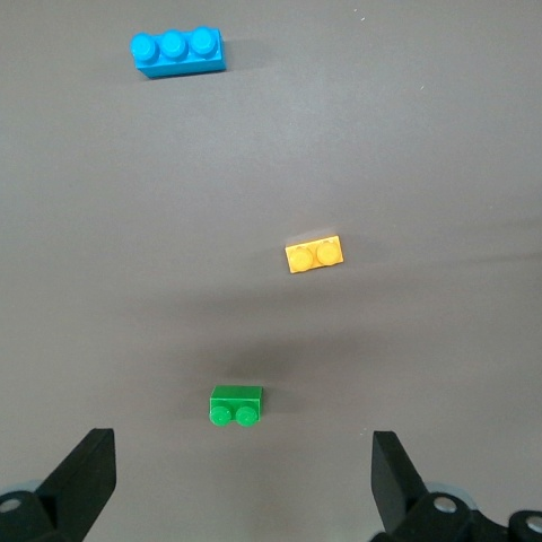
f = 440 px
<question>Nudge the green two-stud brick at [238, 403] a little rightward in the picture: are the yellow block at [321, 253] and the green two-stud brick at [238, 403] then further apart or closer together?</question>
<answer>Closer together</answer>
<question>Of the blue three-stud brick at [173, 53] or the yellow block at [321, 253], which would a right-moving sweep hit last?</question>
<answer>The yellow block</answer>
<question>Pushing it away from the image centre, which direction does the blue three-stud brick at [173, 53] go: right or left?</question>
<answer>Left</answer>
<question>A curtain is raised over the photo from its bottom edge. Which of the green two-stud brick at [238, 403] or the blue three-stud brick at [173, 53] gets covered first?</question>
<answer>The green two-stud brick</answer>
